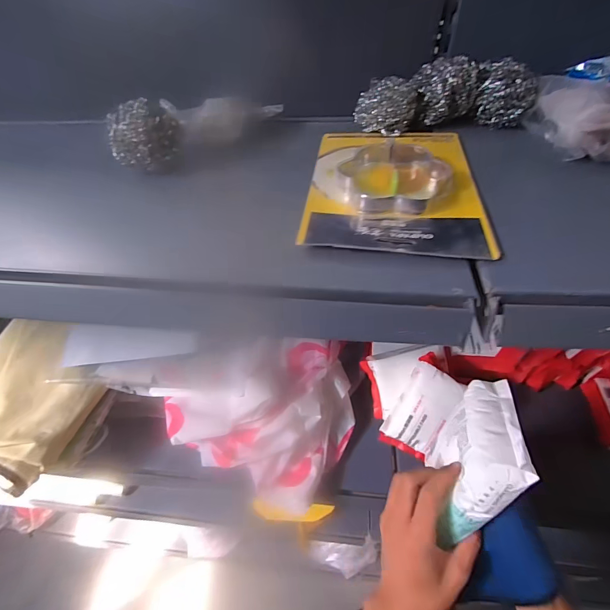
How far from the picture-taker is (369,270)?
0.791ft

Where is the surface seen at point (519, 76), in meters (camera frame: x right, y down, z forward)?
(0.212, -0.226, 0.341)

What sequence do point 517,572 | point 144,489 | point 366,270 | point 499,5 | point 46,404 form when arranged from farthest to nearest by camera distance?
1. point 144,489
2. point 499,5
3. point 46,404
4. point 517,572
5. point 366,270

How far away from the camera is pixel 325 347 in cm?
57.0

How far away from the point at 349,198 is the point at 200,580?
1587 mm

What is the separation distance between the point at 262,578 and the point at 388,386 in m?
1.24

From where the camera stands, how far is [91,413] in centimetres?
53.2

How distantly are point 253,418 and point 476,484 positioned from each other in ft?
1.04

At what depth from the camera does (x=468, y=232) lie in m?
0.25

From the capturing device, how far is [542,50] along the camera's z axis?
57.1cm

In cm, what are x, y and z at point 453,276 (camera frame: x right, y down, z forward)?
(9.8, -1.9, 22.8)

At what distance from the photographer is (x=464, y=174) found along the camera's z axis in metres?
0.31

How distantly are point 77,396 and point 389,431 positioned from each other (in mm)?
467

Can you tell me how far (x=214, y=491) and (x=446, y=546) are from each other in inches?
38.01

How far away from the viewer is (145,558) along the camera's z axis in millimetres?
1314

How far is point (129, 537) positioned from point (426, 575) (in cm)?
144.8

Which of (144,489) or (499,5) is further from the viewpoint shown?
(144,489)

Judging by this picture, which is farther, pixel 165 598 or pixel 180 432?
pixel 165 598

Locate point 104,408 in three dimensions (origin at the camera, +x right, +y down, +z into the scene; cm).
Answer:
(-32.3, 16.7, 55.4)

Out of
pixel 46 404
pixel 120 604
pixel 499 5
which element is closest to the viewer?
pixel 46 404

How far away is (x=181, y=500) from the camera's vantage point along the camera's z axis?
1044 millimetres

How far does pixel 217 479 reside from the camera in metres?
1.12

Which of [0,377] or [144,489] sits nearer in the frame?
[0,377]
